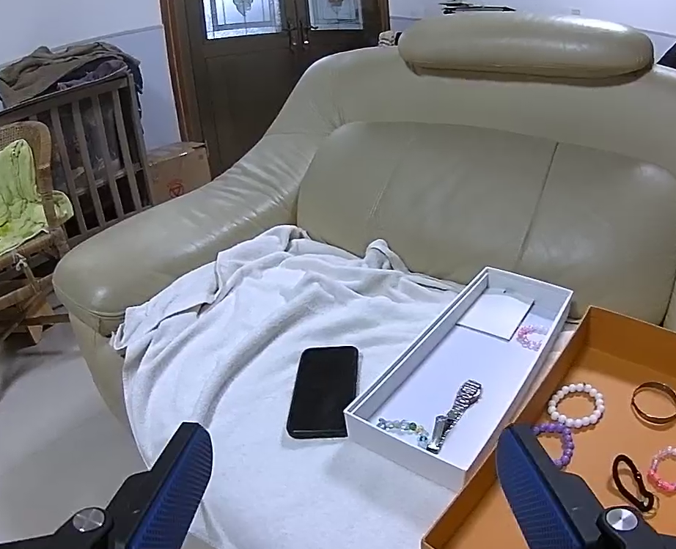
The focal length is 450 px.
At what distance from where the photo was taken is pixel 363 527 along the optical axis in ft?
1.17

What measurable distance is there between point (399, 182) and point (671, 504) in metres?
0.65

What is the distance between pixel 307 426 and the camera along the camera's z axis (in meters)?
0.45

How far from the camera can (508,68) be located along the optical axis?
740 mm

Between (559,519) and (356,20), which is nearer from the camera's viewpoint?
(559,519)

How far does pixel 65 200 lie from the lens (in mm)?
1233

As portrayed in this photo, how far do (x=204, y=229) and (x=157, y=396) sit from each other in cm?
37.6

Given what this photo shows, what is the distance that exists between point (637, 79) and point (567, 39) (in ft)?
0.46

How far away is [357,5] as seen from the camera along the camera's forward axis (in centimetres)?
348.7

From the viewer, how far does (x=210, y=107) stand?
279.1cm

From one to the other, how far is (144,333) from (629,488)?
0.64m

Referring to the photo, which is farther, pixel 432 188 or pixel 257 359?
pixel 432 188

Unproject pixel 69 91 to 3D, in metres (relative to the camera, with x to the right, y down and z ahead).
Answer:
(-1.074, -0.755, 1.468)

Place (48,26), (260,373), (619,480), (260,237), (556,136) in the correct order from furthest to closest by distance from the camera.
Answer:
1. (48,26)
2. (260,237)
3. (556,136)
4. (260,373)
5. (619,480)

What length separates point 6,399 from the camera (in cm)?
111.9

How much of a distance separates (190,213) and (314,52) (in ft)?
9.65

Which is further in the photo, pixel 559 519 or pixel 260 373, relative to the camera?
pixel 260 373

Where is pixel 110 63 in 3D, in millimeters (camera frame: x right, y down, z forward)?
(-929, -880, 1530)

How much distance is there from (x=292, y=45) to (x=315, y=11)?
1.337ft

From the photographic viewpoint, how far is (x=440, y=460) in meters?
0.35

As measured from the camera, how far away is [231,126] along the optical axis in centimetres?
296.3

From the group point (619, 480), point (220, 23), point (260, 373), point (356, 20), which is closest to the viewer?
point (619, 480)

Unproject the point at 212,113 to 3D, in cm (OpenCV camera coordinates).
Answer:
(-84.0, -108.9, 282.2)
